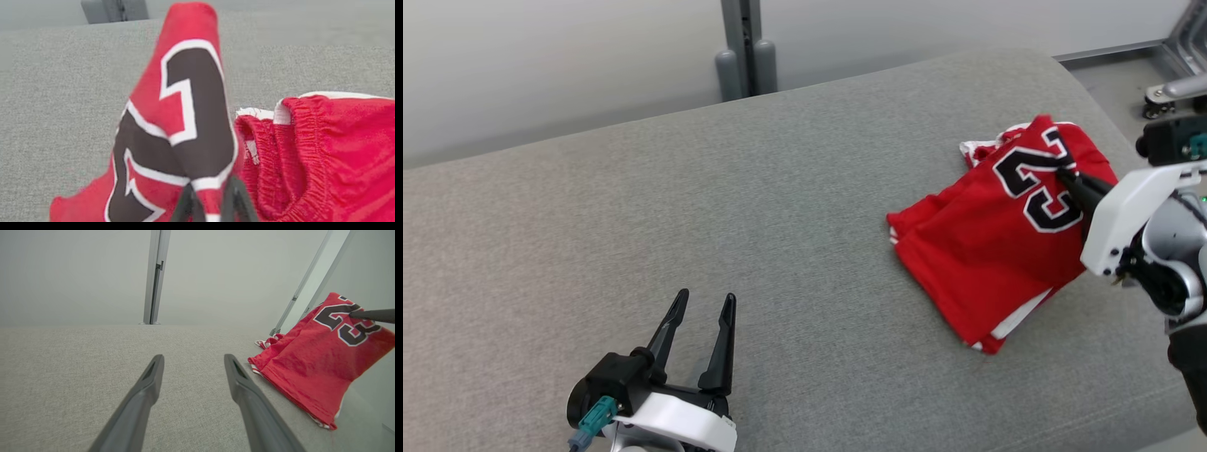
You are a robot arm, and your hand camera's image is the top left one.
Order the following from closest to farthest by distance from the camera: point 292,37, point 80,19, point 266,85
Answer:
point 266,85 < point 292,37 < point 80,19

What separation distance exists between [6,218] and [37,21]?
19.68 inches

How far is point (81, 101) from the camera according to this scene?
339 millimetres

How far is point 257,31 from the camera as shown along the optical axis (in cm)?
39.5

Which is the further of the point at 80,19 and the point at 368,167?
the point at 80,19

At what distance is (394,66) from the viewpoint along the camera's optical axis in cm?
34.5

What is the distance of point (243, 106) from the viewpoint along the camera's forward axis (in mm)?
318

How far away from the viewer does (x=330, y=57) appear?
35.8 centimetres

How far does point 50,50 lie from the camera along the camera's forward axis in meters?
0.398

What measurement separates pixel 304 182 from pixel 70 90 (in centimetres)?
22.7

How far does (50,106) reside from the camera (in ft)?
1.107

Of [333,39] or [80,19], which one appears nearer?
[333,39]

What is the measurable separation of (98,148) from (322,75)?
0.672 feet

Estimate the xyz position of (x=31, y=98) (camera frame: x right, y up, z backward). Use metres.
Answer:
(-0.151, 0.011, -0.349)

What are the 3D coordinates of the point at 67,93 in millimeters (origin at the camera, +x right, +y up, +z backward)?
(-118, 16, -348)

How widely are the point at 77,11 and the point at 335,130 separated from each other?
551 millimetres

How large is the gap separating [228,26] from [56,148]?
214 millimetres

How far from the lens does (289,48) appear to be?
1.221ft

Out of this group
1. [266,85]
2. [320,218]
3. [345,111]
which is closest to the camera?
[320,218]

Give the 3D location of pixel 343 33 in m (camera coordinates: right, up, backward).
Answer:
(0.150, 0.079, -0.384)

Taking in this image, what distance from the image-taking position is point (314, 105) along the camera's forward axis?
25.8 centimetres

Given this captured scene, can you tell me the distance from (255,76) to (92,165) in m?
0.162

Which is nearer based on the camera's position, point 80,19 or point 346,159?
point 346,159
